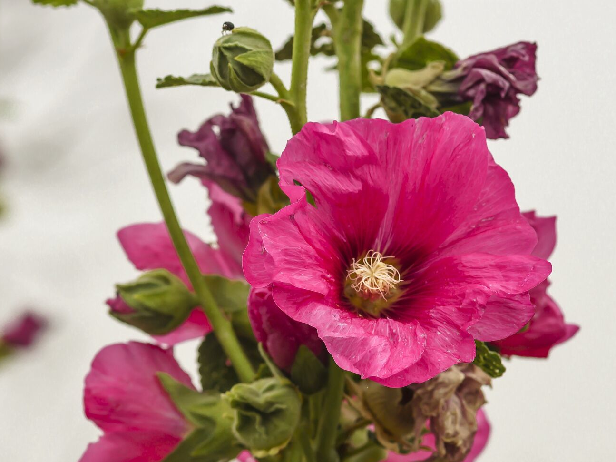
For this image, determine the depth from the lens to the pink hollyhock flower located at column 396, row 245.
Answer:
Around 0.363 metres.
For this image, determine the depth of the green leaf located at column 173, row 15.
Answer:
Roughly 0.375 metres.
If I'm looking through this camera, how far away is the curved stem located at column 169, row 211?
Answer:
Roughly 0.377 metres from the viewpoint.
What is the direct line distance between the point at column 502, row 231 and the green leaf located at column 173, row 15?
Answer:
Roughly 0.125 metres in a straight line.
